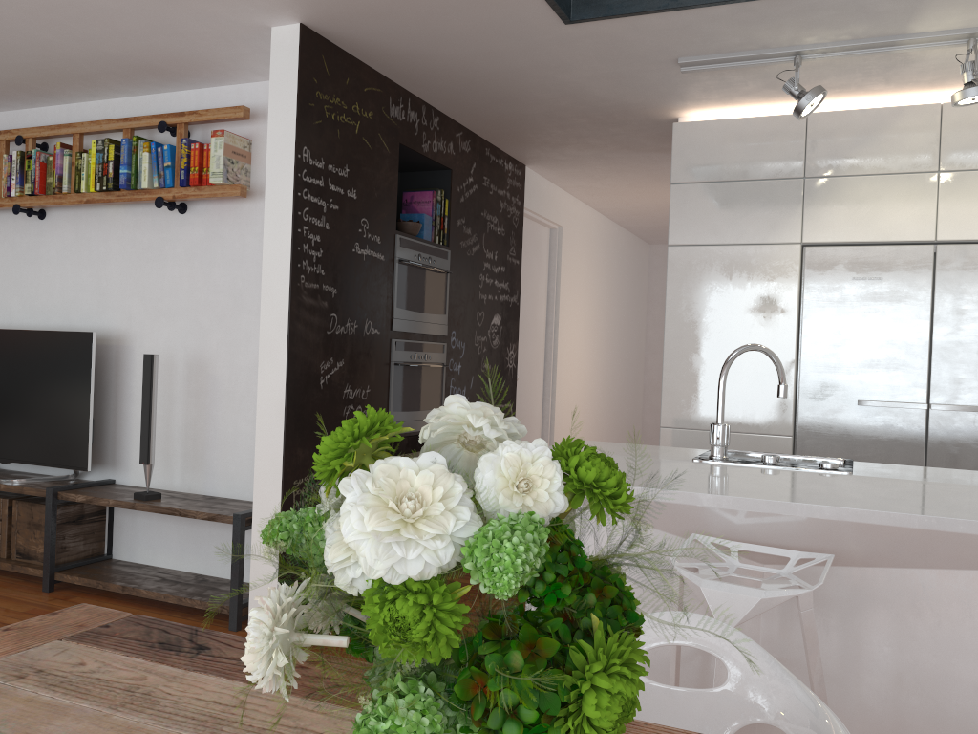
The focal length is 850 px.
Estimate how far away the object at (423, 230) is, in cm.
443.7
